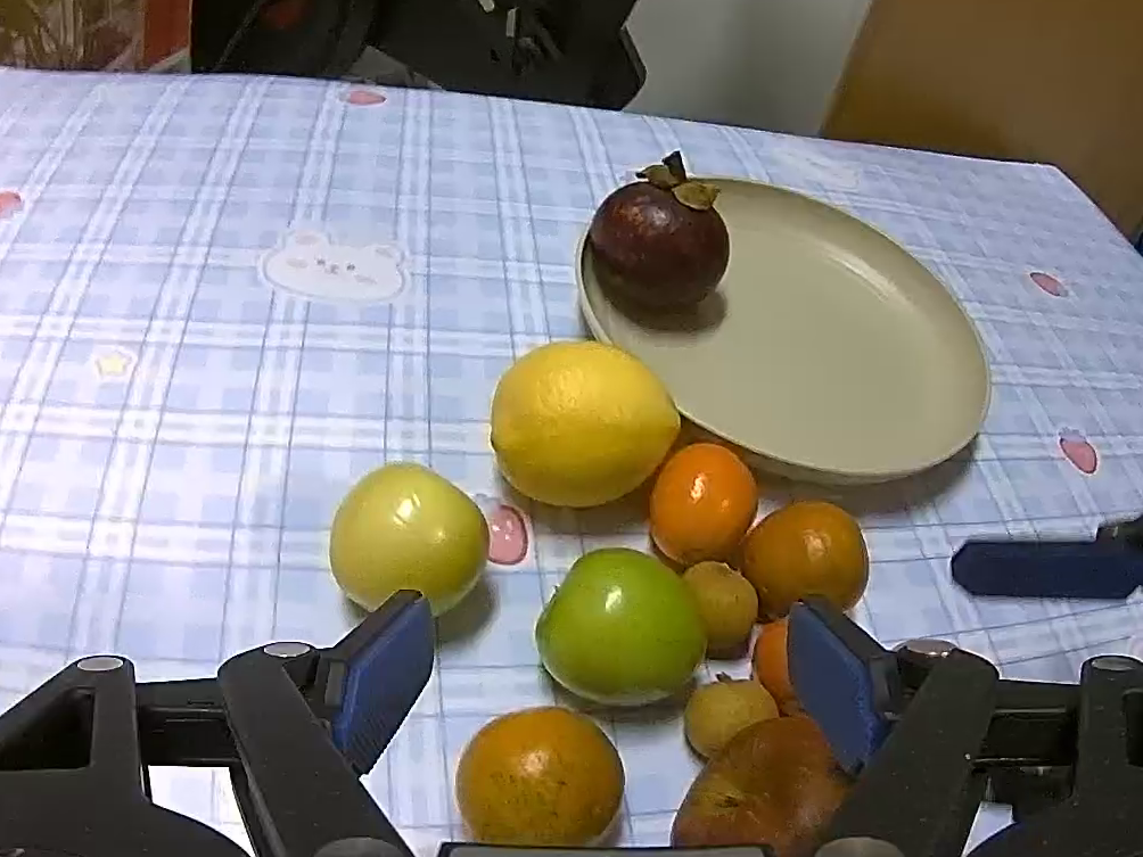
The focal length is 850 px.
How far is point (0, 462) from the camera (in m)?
0.239
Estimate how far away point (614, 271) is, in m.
0.343
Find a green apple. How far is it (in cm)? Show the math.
Location: (619, 628)
Edges: (556, 591), (696, 677)
Size in the image = sqrt((696 - 556)**2 + (677 - 591)**2) = 164 px
True size ~ 4.6 cm
Depth = focal length * true size / size in the image = 850 * 4.6 / 164 = 23.8 cm
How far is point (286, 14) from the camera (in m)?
1.050
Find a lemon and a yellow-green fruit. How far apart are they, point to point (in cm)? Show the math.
Lemon: at (583, 419), depth ~ 25.8 cm
Yellow-green fruit: at (408, 538), depth ~ 22.1 cm
Gap in the image plane ~ 5.6 cm
Depth gap = 25.8 - 22.1 = 3.7 cm
Straight-line distance = sqrt(gap in the image plane**2 + depth gap**2) = sqrt(5.6**2 + 3.7**2) = 6.7 cm
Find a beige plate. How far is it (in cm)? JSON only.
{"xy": [850, 345], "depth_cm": 37.6}
